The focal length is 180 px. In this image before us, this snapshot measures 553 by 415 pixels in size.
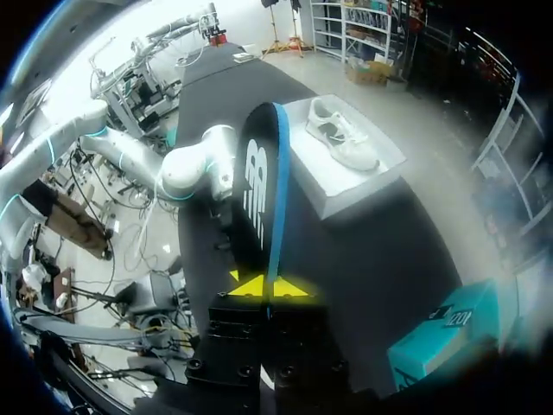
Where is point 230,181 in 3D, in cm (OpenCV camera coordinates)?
(-8.6, -5.8, 37.8)

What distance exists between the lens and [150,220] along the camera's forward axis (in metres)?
1.478

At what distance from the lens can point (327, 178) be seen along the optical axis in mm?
494

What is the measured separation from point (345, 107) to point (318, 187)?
346mm

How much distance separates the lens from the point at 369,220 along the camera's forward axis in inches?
16.50

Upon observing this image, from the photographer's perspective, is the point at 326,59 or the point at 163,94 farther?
the point at 326,59

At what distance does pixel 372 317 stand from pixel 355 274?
11.6 centimetres

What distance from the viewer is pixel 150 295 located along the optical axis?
82.1 centimetres

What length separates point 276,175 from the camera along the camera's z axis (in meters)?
0.092

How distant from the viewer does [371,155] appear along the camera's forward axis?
17.17 inches

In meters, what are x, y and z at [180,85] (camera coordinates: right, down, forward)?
(-1.977, -2.714, 2.939)

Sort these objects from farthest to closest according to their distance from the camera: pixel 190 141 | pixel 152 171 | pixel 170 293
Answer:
pixel 170 293 > pixel 190 141 > pixel 152 171

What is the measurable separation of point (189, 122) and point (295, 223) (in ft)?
2.409

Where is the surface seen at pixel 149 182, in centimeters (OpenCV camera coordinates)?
(-32.8, -7.2, 41.1)

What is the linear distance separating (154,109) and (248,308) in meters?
3.285

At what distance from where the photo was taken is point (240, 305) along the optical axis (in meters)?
0.076

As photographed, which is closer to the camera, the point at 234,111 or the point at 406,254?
the point at 406,254

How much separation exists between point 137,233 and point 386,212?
191.3cm

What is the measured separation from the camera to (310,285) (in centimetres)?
37.3

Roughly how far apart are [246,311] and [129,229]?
6.660 feet

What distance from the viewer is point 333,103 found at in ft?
1.689

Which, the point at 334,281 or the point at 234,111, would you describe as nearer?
the point at 334,281

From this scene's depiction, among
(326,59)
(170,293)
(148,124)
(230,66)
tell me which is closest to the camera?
(170,293)
